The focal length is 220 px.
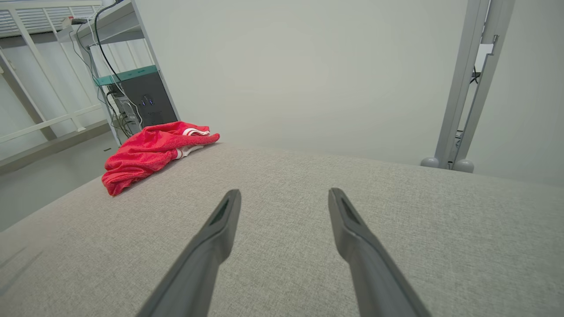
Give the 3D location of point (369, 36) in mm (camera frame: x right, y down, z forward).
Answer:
(195, -309, 474)

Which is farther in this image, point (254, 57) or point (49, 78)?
point (49, 78)

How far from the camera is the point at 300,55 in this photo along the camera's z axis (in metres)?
0.572

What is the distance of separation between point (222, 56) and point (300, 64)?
0.279m

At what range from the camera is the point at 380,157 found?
23.76 inches

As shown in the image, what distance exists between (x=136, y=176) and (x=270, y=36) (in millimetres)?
491

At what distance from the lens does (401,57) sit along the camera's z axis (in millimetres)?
465

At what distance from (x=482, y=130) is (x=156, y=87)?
1849 millimetres

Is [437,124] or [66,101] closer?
[437,124]

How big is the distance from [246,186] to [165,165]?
208 millimetres

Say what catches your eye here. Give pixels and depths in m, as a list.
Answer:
- garment (154, 152): 0.391 m

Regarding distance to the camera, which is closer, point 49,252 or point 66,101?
point 49,252

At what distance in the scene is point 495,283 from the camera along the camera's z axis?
14.5cm

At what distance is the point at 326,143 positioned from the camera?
669mm

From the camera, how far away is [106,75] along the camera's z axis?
4.475 ft

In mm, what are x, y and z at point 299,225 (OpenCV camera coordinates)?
(18, 50, 219)

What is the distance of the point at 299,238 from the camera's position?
20.5 cm

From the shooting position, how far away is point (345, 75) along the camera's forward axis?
54.0cm
